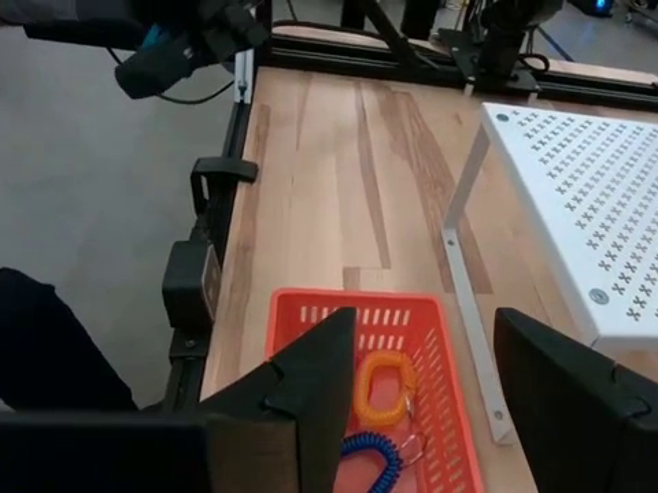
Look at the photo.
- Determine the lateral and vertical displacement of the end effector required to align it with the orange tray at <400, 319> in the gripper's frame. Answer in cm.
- Shift 0.1 cm to the right and 9.8 cm down.
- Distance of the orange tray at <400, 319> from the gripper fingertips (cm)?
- My estimate: 20.0 cm.
